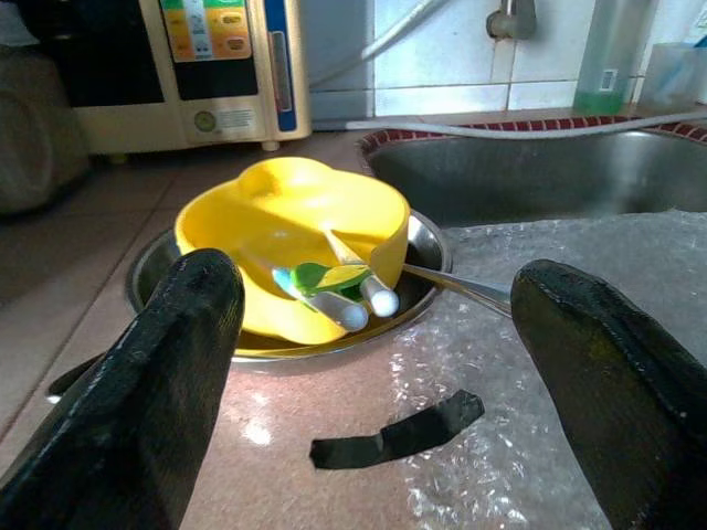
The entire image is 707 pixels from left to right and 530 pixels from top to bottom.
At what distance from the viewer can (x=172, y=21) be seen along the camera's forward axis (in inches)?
14.44

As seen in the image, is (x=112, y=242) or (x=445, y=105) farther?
(x=445, y=105)

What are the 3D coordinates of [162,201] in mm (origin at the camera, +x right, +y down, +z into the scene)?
(-156, -49, 359)

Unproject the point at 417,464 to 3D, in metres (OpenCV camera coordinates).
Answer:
(0.020, 0.068, 0.150)

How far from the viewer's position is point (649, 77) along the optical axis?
1.920ft

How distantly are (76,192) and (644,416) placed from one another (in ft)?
1.40

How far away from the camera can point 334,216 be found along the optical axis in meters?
0.26

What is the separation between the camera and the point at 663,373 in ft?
0.20

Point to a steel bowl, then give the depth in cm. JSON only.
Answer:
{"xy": [425, 239], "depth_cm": 24.4}

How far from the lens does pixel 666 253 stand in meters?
0.22

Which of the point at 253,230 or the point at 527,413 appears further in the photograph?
the point at 253,230

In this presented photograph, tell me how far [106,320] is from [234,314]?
16.8 cm

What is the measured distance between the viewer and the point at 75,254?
288 millimetres

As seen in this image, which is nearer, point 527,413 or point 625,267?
point 527,413

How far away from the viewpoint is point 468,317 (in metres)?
0.19

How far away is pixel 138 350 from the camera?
6.6cm

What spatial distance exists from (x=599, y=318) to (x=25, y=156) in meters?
0.38

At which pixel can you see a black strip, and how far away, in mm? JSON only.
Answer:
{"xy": [397, 432], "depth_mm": 161}

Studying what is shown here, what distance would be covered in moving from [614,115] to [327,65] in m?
0.38
